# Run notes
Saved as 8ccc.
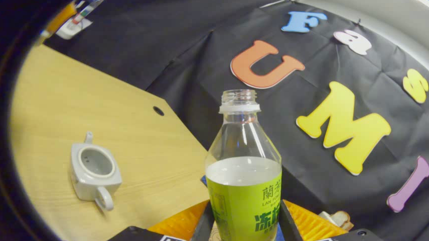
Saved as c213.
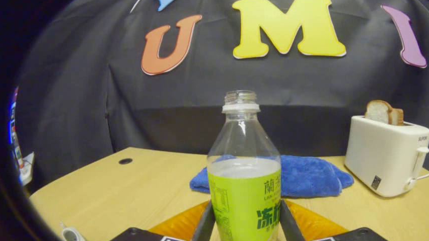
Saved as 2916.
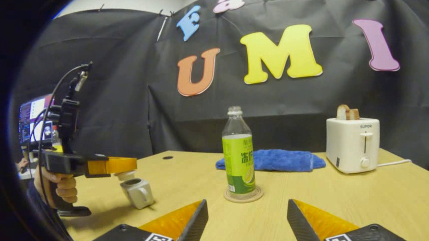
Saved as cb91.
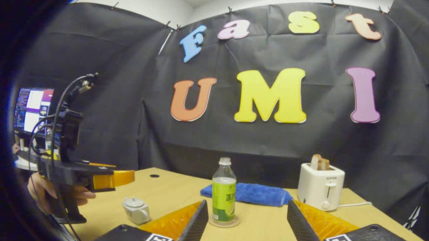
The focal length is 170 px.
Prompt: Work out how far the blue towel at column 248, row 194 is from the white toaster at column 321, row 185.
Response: 27.5 centimetres

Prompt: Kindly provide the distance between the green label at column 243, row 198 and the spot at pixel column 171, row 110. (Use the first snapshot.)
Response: 75.3 centimetres

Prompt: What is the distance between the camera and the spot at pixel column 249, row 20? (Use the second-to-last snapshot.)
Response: 72.7 centimetres

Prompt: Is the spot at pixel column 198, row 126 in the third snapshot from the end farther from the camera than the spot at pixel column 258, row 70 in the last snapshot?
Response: No

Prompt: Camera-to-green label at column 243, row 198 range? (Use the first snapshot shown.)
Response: 9.4 centimetres

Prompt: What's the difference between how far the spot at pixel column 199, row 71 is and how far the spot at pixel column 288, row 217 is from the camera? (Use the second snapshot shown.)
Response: 44.2 centimetres

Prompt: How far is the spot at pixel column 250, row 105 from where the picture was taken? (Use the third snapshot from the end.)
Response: 11.7 centimetres

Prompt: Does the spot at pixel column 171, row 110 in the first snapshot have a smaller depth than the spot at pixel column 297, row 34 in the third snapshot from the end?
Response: No

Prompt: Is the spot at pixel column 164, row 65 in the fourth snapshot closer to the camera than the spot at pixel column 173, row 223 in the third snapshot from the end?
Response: No

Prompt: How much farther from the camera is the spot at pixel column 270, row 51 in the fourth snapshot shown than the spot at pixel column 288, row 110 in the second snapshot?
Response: 39.6 centimetres

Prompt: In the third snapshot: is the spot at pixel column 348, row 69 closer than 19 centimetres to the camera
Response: No

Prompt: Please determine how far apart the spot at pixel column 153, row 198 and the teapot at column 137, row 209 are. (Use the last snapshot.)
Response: 22.6 centimetres

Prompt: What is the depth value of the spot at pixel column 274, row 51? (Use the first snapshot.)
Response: 72.7 centimetres

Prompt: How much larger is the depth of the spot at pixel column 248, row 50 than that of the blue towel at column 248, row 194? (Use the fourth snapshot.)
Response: 34.3 centimetres

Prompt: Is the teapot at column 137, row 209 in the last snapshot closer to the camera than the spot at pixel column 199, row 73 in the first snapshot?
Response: Yes

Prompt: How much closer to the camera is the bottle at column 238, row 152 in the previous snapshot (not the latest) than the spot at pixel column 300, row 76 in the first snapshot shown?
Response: 32.4 centimetres

